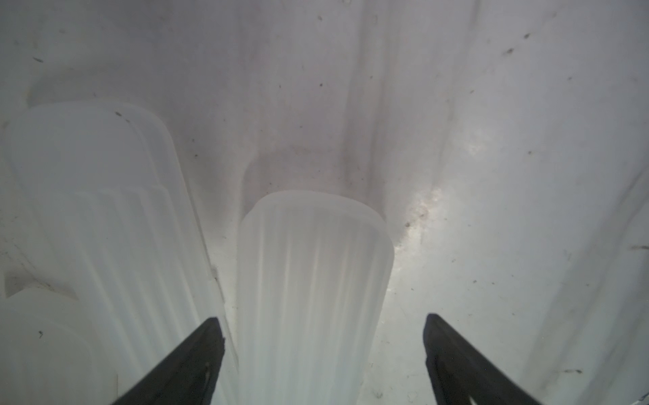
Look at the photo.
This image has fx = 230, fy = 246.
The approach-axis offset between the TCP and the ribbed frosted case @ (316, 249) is 41 mm.
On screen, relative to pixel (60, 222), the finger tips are lower.
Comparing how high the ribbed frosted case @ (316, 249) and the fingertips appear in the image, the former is higher.
